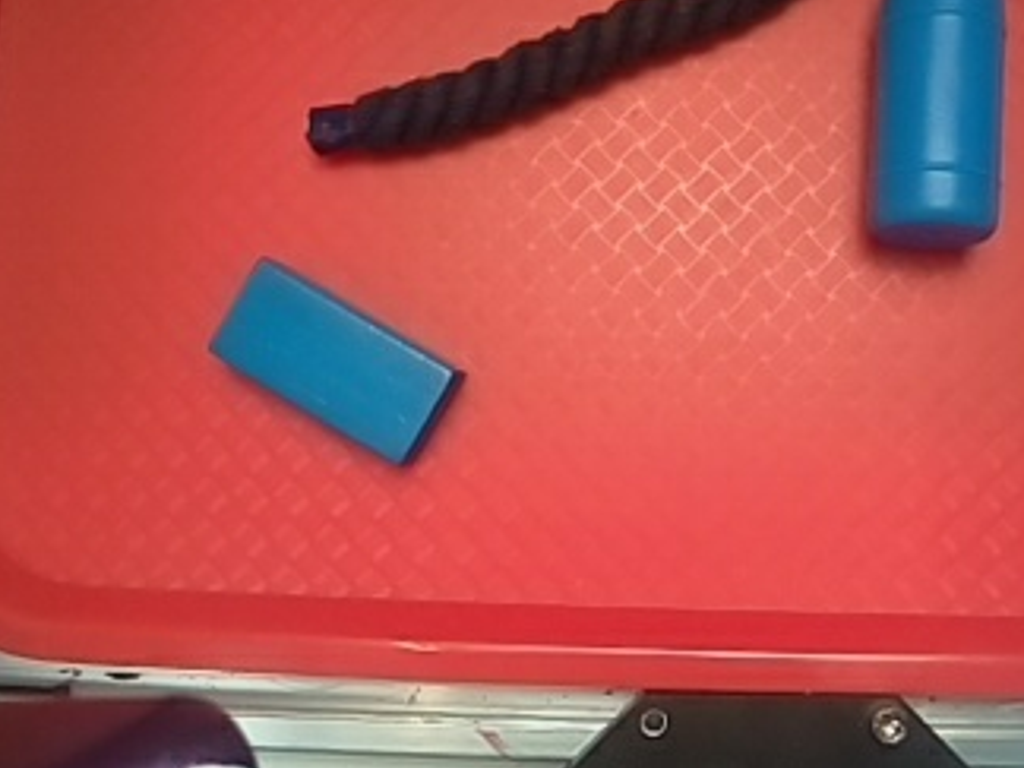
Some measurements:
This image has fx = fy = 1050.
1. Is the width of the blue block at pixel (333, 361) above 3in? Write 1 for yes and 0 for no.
0
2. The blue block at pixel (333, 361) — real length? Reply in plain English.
The real-world length of the blue block at pixel (333, 361) comes to approximately 2.5in.
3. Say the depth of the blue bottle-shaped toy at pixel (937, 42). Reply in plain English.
From the lens, the blue bottle-shaped toy at pixel (937, 42) is about 10.7in away.
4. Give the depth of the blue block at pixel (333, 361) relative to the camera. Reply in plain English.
From the lens, the blue block at pixel (333, 361) is about 11.1in away.
